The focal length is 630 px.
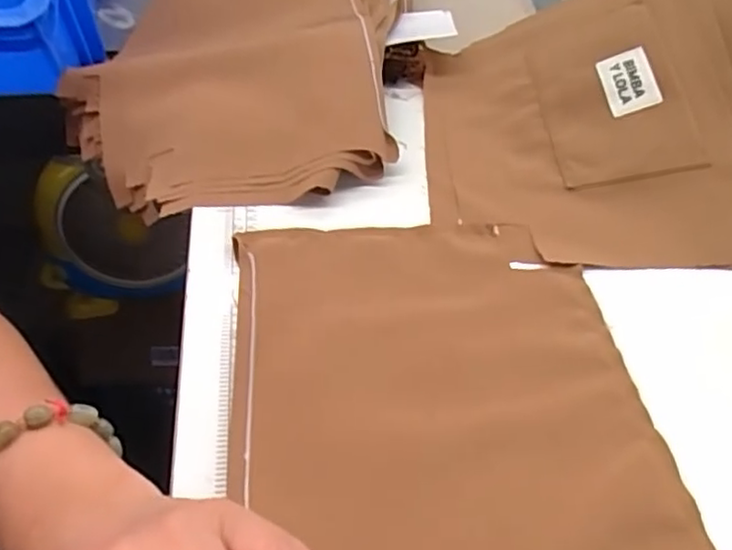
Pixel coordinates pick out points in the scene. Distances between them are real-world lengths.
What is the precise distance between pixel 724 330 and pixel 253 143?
391 mm

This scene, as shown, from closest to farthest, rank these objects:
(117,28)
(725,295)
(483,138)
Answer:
(725,295), (483,138), (117,28)

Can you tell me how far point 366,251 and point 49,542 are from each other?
261mm

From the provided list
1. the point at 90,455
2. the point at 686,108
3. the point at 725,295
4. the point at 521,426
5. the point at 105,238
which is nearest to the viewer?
the point at 90,455

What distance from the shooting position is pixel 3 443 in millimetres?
278

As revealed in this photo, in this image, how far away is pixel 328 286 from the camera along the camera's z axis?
0.414 meters

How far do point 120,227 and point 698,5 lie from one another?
694 millimetres

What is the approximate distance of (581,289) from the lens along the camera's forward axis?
427 mm

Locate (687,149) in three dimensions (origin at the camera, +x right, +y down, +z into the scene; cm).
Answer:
(25.2, -9.9, 48.3)

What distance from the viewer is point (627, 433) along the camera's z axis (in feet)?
1.129

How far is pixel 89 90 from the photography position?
0.575 meters

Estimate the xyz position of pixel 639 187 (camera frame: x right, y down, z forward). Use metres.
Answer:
(0.213, -0.069, 0.483)

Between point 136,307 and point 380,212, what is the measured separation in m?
0.552

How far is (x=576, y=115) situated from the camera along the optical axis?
20.97 inches

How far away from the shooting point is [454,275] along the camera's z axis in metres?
0.429

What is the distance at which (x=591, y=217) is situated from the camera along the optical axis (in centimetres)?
47.0

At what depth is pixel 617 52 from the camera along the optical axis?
1.757 ft

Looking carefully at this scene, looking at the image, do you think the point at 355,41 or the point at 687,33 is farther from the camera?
the point at 355,41

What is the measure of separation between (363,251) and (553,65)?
10.80 inches

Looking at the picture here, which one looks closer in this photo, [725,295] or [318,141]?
[725,295]

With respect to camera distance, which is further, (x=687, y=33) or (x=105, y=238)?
(x=105, y=238)

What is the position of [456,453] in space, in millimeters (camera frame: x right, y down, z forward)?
(47, 92, 328)

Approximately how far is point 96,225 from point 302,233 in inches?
19.00
